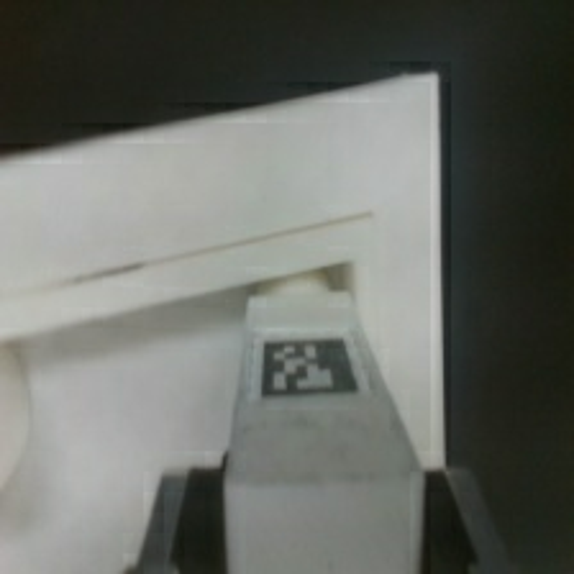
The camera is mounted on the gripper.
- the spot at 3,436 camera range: 0.147 m
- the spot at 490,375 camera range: 0.164 m
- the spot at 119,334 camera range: 0.150 m
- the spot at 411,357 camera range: 0.127 m
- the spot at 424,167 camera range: 0.119 m
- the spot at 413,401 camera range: 0.129 m
